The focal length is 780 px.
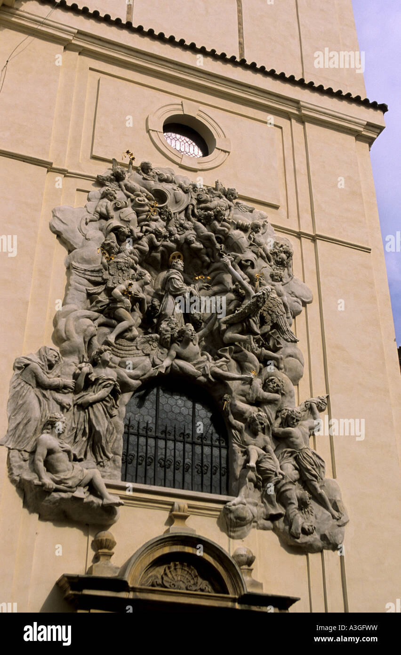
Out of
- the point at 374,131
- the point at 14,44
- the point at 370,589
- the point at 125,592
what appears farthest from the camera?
the point at 374,131

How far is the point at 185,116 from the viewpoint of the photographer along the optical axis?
12453mm

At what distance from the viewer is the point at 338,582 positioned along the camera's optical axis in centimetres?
938

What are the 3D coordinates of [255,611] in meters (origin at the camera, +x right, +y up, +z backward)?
(0.59, -3.07, -8.41)

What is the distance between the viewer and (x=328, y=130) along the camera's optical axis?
1352 cm

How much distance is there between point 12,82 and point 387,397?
690 centimetres

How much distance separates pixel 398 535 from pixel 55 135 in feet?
23.4

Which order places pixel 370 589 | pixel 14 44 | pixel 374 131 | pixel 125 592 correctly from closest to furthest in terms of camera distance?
pixel 125 592, pixel 370 589, pixel 14 44, pixel 374 131

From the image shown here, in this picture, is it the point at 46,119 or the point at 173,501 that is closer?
the point at 173,501

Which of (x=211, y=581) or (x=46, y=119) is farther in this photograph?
(x=46, y=119)

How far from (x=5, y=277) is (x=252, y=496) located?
3.97 m

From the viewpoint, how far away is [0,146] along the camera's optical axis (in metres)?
10.3

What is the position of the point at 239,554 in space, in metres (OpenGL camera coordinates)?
(0.44, -2.58, -8.84)

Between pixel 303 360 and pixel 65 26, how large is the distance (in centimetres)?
621

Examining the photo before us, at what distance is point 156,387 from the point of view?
32.8 feet

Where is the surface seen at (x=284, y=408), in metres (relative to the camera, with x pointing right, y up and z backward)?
(1.09, -1.05, -10.07)

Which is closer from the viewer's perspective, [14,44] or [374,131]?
[14,44]

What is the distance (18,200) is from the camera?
33.0ft

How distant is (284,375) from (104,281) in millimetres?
2691

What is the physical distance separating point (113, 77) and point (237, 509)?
274 inches

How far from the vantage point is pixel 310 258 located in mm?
11906

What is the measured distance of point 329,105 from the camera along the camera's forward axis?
44.9 feet

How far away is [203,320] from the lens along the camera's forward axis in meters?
10.5
